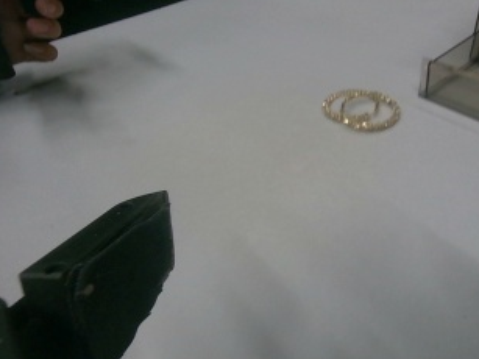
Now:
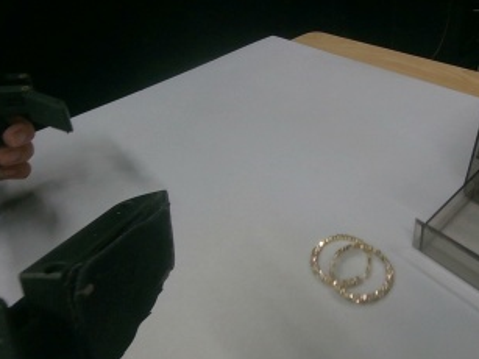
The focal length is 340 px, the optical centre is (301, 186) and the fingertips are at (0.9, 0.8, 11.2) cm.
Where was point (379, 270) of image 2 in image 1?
[386, 110]
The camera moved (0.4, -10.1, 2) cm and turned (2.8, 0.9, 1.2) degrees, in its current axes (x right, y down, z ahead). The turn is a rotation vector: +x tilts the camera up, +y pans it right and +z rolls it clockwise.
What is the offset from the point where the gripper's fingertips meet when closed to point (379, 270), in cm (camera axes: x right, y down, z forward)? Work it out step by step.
Match in image 1: (386, 110)
Lens distortion: small
Without the rotation = (386, 110) rotated by (-2.8, -0.9, -1.2) degrees = (378, 126)
Disparity in y = 126 - 270 = -144 px
Pixels from centre = 126 - 186 = -60 px
Depth = (focal length × move down - pixels from centre × move ahead) / disparity = (340 × (-10.1) - (-60) × 2) / (-144) = (-3434 - (-120)) / (-144) = -3314 / (-144) = 23.0 cm
Right of the camera = (x - centre x) × depth / focal length = (379 - 301) × 23.0 / 340 = 5.3 cm
Down from the camera = (y - centre y) × depth / focal length = (270 - 186) × 23.0 / 340 = 5.7 cm
From the fingertips = (right, down, depth) - fingertips = (5.3, 5.7, 23.0) - (0.9, 0.8, 11.2) = (4.4, 4.9, 11.8) cm
Between the fingers? no
